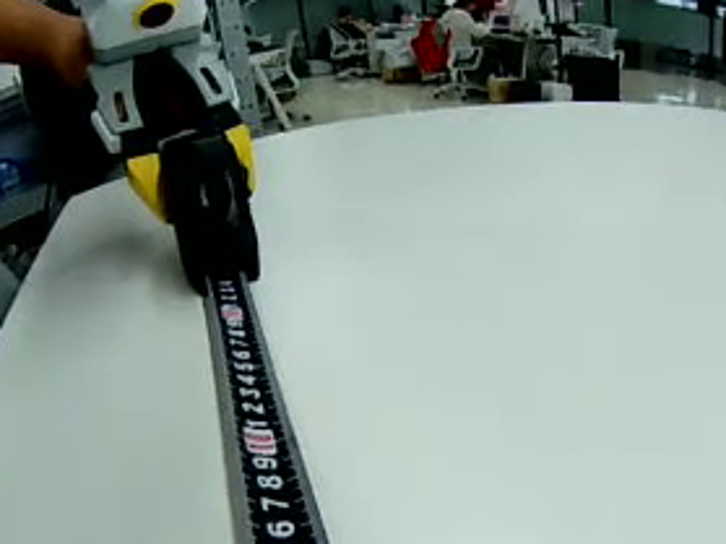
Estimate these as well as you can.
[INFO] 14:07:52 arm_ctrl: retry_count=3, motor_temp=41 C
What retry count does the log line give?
3

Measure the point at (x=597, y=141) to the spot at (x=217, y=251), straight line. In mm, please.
455

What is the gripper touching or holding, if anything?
The end of a black measuring tape

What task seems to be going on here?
Measuring with a tape measure

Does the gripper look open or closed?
It looks closed

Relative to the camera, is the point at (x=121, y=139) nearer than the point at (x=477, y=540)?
No

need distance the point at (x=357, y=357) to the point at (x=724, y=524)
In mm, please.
160

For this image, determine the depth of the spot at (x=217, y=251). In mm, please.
298

